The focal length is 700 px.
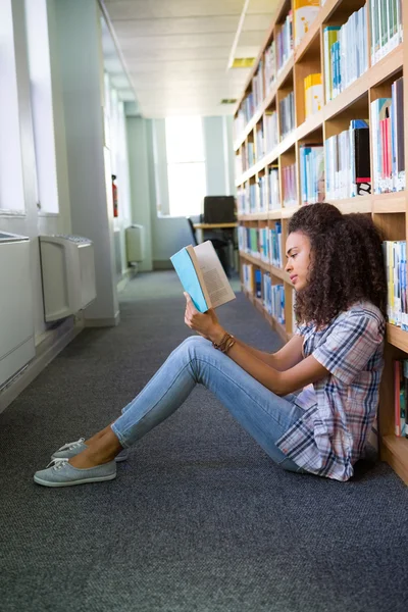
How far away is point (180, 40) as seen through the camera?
21.5ft

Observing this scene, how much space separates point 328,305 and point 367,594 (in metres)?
0.74

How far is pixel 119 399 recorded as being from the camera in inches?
120

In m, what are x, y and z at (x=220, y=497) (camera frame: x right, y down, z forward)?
(0.05, 0.52, 1.89)

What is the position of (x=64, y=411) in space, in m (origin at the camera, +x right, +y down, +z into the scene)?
(-0.58, 0.44, 2.90)

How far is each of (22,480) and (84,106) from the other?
3679 millimetres

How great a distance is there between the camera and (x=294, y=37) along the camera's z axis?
3316mm

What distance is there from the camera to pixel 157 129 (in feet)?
38.3

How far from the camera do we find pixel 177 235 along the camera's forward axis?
11.9 metres

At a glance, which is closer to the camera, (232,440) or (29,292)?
(232,440)

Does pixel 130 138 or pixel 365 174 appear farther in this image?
pixel 130 138

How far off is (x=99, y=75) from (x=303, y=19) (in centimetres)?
231

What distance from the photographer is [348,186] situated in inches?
90.7

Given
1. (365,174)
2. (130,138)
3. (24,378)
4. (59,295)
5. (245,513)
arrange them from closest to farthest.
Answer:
(245,513) < (365,174) < (24,378) < (59,295) < (130,138)

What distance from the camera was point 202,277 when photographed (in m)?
1.82

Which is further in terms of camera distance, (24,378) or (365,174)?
(24,378)

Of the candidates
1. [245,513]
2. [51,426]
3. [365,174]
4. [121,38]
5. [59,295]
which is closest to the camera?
[245,513]

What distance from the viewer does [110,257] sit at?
5.41 m

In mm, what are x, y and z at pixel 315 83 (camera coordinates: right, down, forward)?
(491, -979, 3078)

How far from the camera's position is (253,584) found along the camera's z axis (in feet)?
4.59

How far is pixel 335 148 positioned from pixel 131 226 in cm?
850

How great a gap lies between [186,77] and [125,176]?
2.72 metres

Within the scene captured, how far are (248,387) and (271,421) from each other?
0.11m
